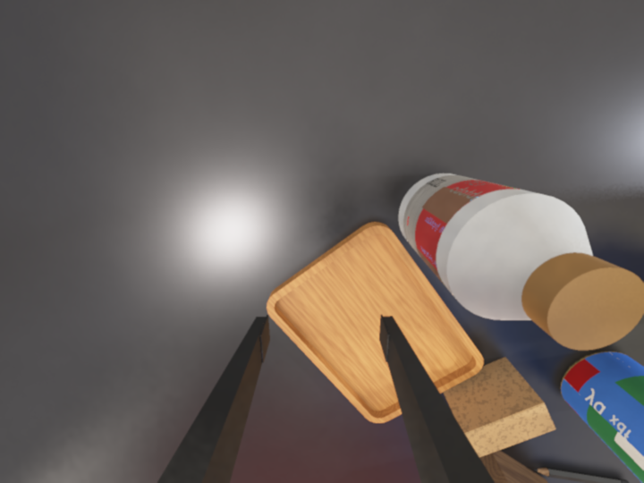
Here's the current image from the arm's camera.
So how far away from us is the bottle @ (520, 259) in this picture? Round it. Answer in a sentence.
Looking through the camera, the bottle @ (520, 259) is about 11 cm away.
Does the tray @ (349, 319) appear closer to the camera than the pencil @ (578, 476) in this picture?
Yes
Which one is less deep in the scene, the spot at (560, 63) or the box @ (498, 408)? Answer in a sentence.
Comparing the spot at (560, 63) and the box @ (498, 408), the smaller distance from the camera belongs to the spot at (560, 63).
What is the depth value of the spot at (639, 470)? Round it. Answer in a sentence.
The range from the camera to the spot at (639, 470) is 20 cm.
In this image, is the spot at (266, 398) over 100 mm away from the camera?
Yes
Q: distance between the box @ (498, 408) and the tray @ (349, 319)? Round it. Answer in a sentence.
The tray @ (349, 319) lies at a distance from the box @ (498, 408) of about 13 cm.
